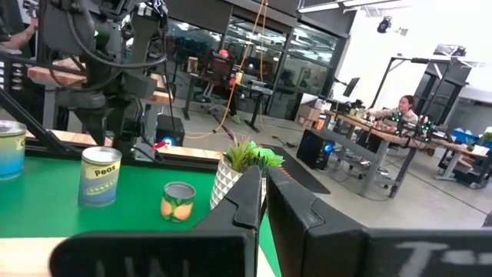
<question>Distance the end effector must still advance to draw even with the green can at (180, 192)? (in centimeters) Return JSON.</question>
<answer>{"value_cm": 33.1}</answer>
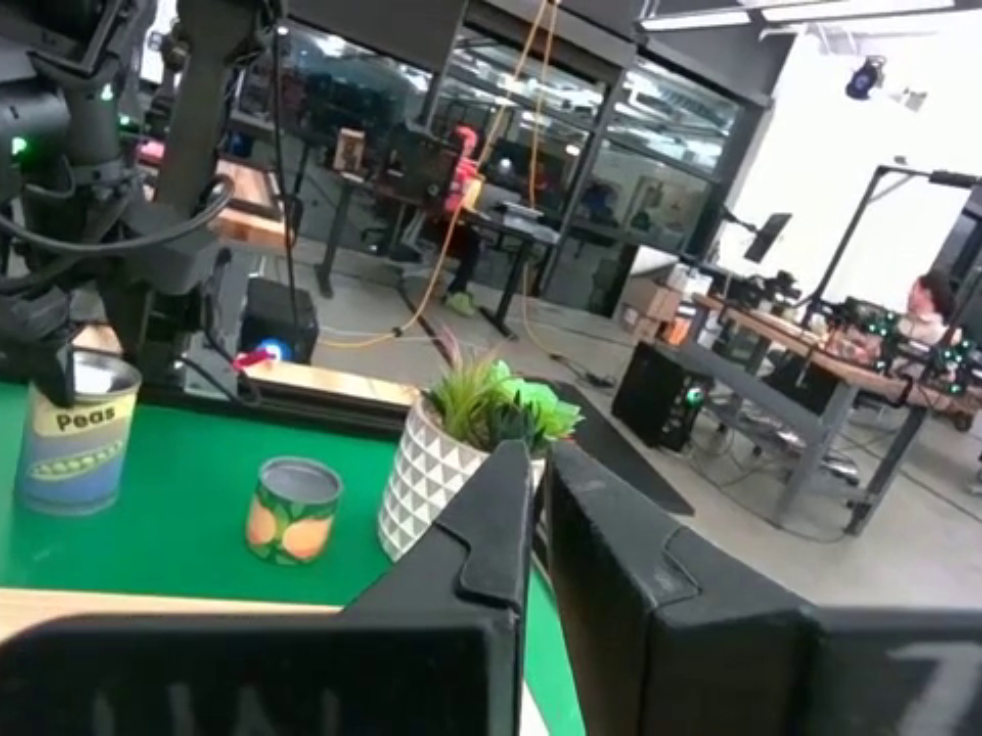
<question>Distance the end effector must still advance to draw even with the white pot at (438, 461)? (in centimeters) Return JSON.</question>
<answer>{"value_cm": 35.1}</answer>
